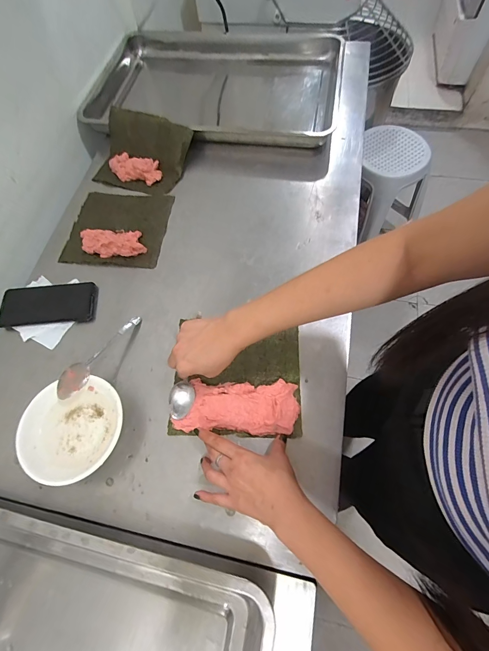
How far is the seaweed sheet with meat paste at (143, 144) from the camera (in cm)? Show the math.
Edge pixels: (108, 119), (192, 141)
Actual size: about 18.9 cm
Apparent size = sqrt((192 - 108)^2 + (141 - 119)^2) = 87 px
Focal length: about 310 px
Depth = focal length * actual size / apparent size = 310 * 18.9 / 87 = 67.3 cm
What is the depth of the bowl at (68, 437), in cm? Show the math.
Edge pixels: (55, 381), (55, 487)
Actual size: about 15.4 cm
Apparent size = 487 - 381 = 106 px
Depth = focal length * actual size / apparent size = 310 * 15.4 / 106 = 45.0 cm
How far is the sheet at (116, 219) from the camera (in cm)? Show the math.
Edge pixels: (58, 261), (174, 197)
Actual size: about 26.4 cm
Apparent size = sqrt((174 - 58)^2 + (261 - 197)^2) = 132 px
Depth = focal length * actual size / apparent size = 310 * 26.4 / 132 = 62.0 cm
